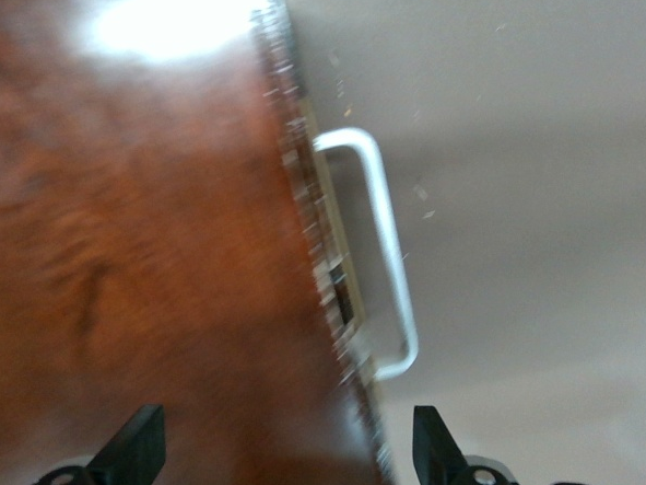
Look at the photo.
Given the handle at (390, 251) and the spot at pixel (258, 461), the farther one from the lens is the handle at (390, 251).
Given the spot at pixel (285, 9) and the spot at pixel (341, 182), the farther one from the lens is the spot at pixel (341, 182).
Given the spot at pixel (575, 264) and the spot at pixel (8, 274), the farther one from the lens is the spot at pixel (575, 264).
